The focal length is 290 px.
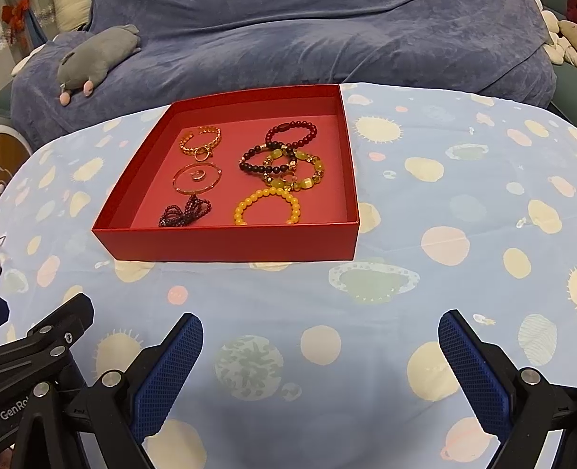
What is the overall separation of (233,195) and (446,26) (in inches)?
41.86

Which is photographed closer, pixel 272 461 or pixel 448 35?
pixel 272 461

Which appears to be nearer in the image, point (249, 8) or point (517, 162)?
point (517, 162)

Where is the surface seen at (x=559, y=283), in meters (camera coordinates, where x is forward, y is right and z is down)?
(0.191, 0.261, 0.049)

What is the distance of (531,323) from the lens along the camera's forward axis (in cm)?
17.7

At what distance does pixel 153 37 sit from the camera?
1.047 metres

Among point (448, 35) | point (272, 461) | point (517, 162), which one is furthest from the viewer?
point (448, 35)

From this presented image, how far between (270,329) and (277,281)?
41 millimetres

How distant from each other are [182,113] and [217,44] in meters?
0.671

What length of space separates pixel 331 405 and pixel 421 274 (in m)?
0.128

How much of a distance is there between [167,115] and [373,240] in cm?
32.2

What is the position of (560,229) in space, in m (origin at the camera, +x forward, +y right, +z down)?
(0.226, 0.306, -0.005)

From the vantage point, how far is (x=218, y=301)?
0.233m

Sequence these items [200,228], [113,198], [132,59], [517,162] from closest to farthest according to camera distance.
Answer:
[200,228] → [113,198] → [517,162] → [132,59]

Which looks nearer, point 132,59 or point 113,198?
point 113,198

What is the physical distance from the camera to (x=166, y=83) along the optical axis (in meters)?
0.804

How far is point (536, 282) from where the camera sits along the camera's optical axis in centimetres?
19.8

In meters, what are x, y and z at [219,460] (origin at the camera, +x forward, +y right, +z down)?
(0.156, -0.053, 0.156)

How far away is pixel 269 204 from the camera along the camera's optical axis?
11.45 inches

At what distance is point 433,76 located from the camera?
746 mm

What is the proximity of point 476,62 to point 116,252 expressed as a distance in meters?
1.078

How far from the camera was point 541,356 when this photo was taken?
0.158 meters

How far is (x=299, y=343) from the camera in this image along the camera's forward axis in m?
0.205
